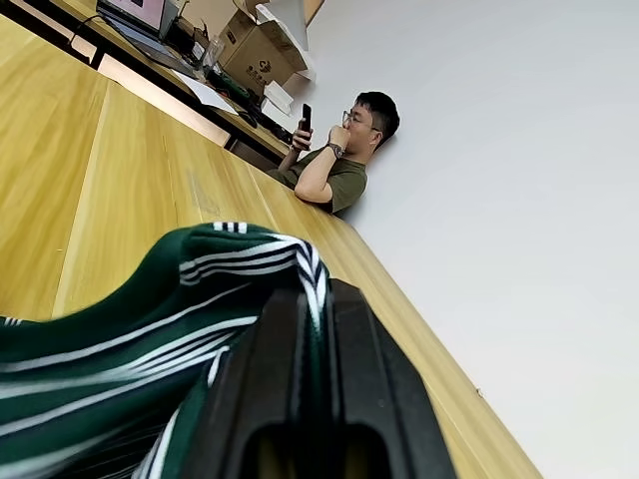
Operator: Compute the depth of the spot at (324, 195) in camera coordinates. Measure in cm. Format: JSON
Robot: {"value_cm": 101.8}
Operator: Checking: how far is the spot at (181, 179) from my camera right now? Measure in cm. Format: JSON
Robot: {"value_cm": 55.4}
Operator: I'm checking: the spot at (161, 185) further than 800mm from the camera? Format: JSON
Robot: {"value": false}
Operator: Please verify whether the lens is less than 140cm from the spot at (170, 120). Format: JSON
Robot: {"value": true}
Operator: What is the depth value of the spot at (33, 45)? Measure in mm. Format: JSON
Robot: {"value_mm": 529}
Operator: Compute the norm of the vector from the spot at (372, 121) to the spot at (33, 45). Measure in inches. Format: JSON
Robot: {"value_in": 36.5}
